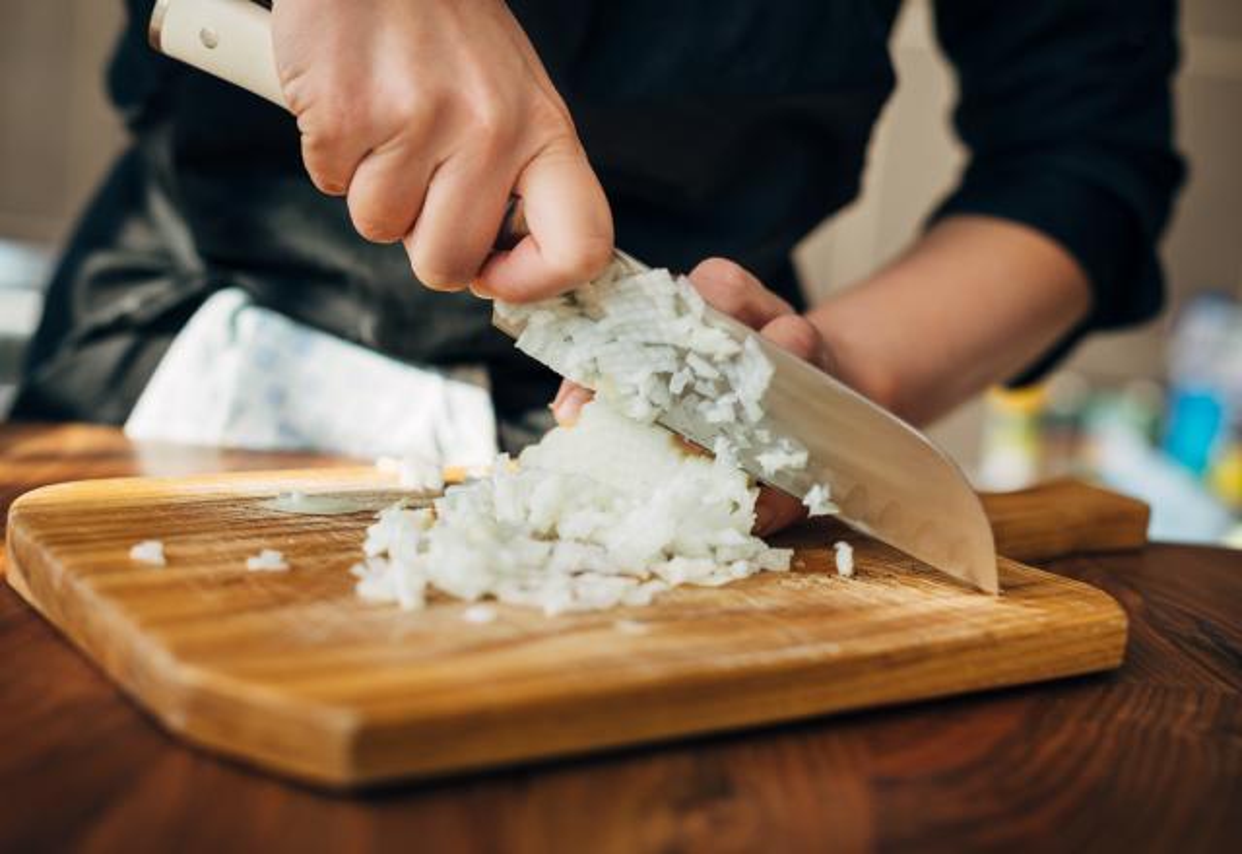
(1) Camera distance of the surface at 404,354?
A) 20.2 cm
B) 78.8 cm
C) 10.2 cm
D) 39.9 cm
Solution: B
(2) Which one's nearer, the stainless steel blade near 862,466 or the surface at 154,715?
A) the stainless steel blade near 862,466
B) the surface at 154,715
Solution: B
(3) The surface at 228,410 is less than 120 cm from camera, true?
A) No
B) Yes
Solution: B
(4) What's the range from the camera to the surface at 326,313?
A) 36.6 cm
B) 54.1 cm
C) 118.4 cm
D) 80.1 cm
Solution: D
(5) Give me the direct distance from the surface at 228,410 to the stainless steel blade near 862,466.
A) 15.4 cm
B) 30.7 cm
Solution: B
